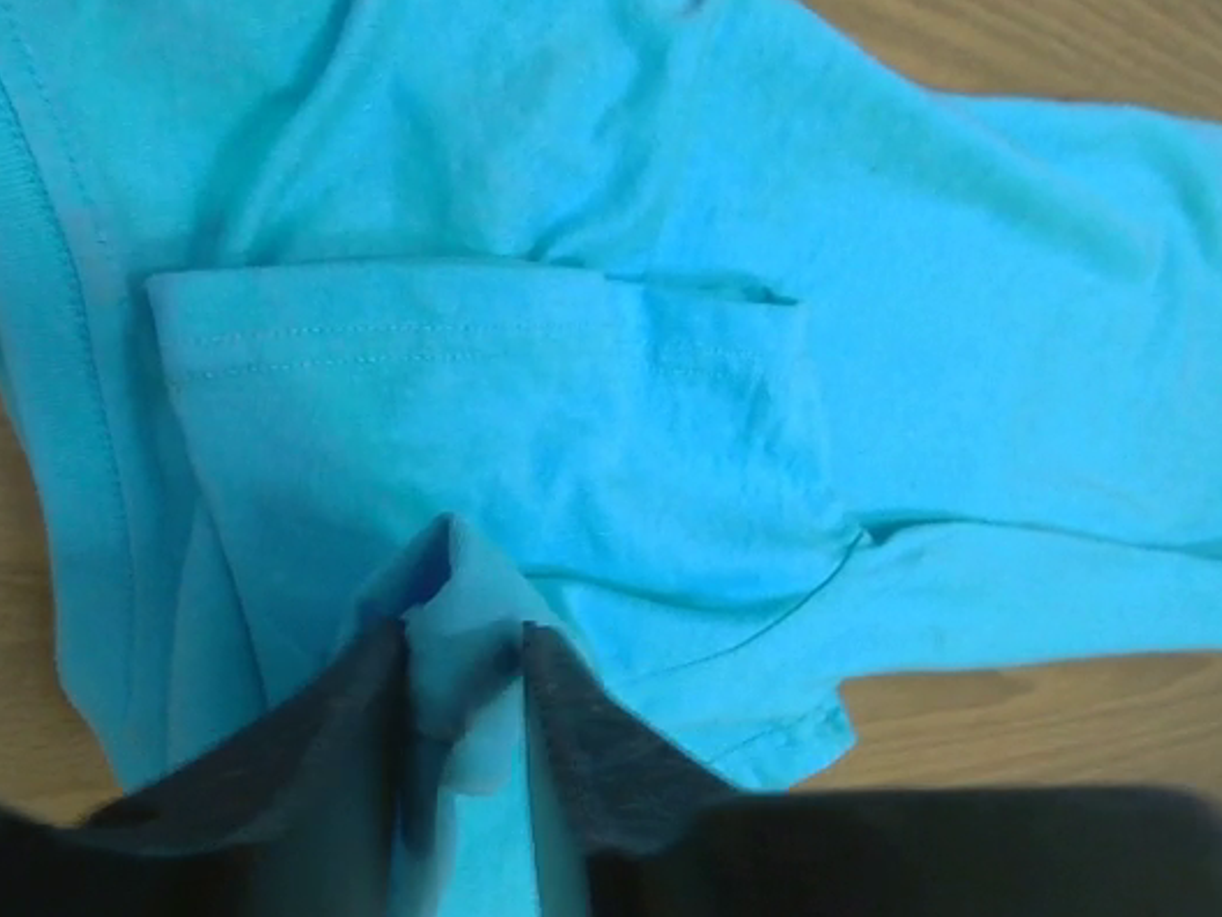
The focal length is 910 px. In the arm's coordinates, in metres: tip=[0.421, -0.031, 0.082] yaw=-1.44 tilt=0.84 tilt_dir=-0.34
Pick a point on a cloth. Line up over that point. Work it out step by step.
Cloth: at (470, 302)
Going straight down, the gripper lands at: (463, 639)
Gap right in the image ≈ 0.021 m
Gap up in the image ≈ 0.059 m
Image right, in the arm's axes = (cos(yaw), sin(yaw)) = (cos(-1.44), sin(-1.44)) = (0.130, -0.991)
Image up, in the arm's axes = (-sin(yaw), cos(yaw)) = (0.991, 0.130)
Move = gap right × image right + gap up × image up = 0.021 × (0.130, -0.991) + 0.059 × (0.991, 0.130) = (0.061, -0.013) m
Goal = tip + move = (0.421, -0.031) + (0.061, -0.013) = (0.482, -0.044) m
Length of the move = √(0.061² + (-0.013)²) = 0.062 m
Lined up already (within 0.02 m)? 0.062 ≥ 0.02, so no
